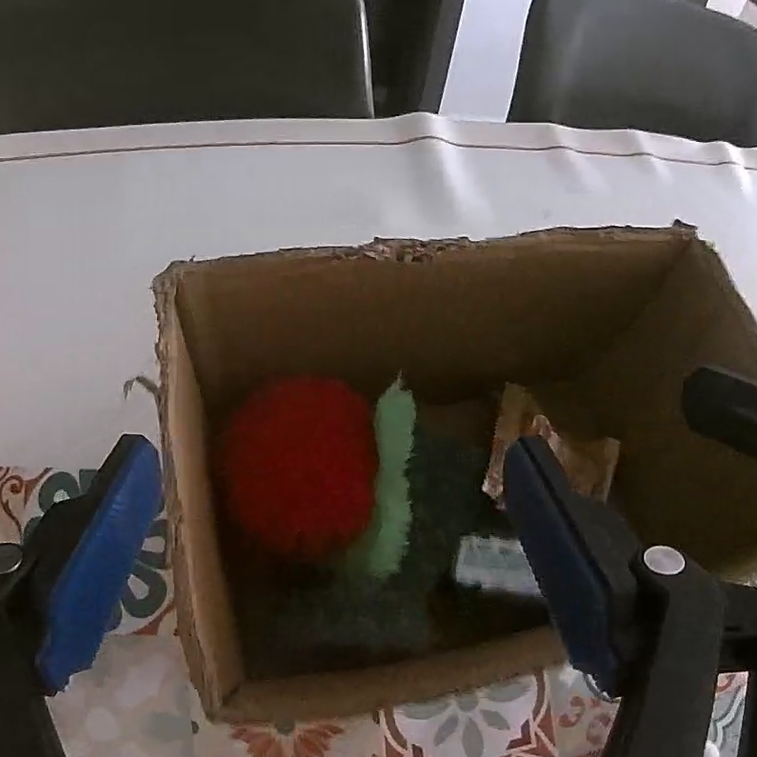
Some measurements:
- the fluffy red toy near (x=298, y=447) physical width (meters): 0.063
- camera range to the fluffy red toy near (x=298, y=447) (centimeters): 22.5
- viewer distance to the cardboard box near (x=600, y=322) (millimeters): 282
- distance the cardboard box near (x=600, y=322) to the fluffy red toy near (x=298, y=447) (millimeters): 169
